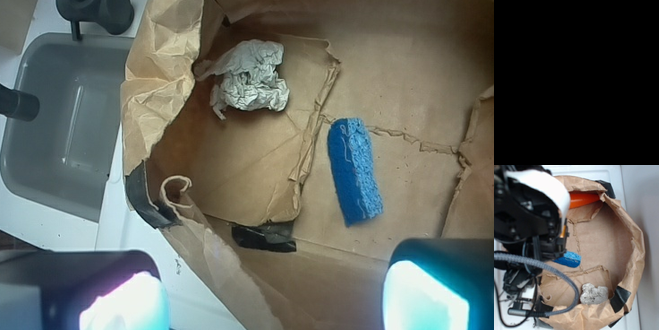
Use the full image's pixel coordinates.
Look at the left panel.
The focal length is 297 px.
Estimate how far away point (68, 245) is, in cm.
29.1
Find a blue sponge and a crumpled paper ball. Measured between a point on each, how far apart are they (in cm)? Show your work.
Blue sponge: pixel (353, 169), depth ≈ 19.0 cm
Crumpled paper ball: pixel (247, 76), depth ≈ 20.8 cm
Offset in the image plane ≈ 9.5 cm
Depth offset = 20.8 - 19.0 = 1.8 cm
Distance = sqrt(offset in the image plane^2 + depth offset^2) = sqrt(9.5^2 + 1.8^2) = 9.7 cm
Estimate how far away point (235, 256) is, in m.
0.106
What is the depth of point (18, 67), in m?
0.324
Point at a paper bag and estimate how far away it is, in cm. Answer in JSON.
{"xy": [157, 54], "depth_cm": 13.5}
